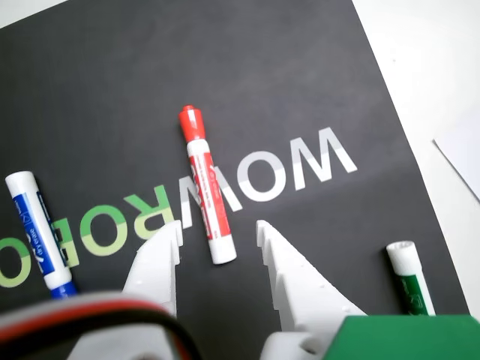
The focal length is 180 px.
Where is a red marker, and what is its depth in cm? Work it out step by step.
Position in the image: (206, 187)
Opposite edges: (188, 105), (225, 262)
Size in pixels = √((225 - 188)² + (262 - 105)²) = 161 px
Actual size ≈ 14.6 cm
Depth = focal length × actual size / size in pixels = 180 × 14.6 / 161 = 16.3 cm
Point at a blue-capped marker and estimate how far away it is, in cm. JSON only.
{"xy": [37, 232], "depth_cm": 16.3}
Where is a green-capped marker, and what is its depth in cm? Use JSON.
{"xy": [410, 275], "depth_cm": 15.1}
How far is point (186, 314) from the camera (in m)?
0.167
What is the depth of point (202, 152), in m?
0.167
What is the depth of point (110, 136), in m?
0.188
